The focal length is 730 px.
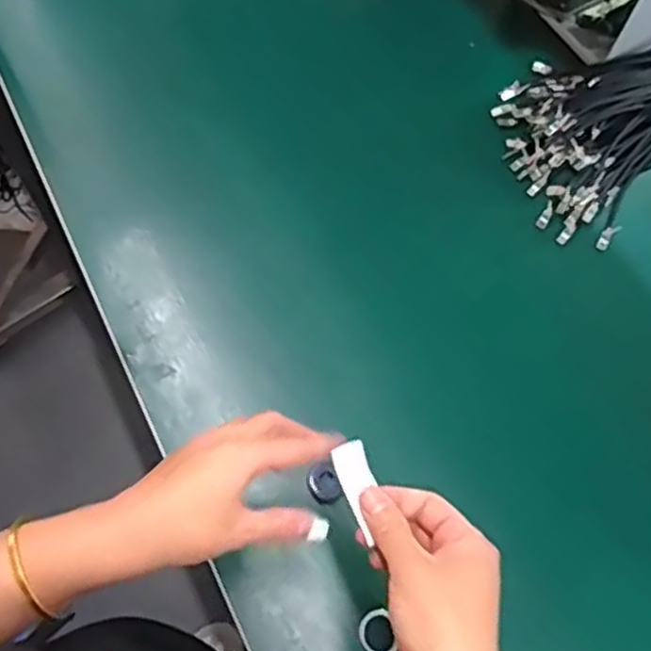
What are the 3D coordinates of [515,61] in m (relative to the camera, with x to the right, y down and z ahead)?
(0.204, -0.289, 0.787)

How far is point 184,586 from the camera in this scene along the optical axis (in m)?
1.335

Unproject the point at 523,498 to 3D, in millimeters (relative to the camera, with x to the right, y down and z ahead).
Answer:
(167, 145, 668)

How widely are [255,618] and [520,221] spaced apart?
0.438m

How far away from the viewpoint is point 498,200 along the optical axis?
29.52 inches

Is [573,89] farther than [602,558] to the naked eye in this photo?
Yes

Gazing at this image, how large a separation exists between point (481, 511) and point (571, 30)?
52.3 cm

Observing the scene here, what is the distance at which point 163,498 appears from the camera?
40.1cm

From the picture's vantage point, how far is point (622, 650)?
2.020 feet

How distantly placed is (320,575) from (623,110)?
0.535 meters

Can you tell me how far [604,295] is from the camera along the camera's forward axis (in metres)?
0.702

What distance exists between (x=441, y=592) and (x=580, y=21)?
2.197 feet

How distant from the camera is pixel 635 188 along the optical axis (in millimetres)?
745

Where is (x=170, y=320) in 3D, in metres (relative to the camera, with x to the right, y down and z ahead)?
(-0.147, -0.007, 0.679)

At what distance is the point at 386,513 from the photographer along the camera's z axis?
41.7 cm

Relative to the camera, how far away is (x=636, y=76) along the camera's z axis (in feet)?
2.499

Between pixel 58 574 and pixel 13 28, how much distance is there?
0.699m

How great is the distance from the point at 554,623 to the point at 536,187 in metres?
0.390

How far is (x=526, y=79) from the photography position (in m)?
0.774
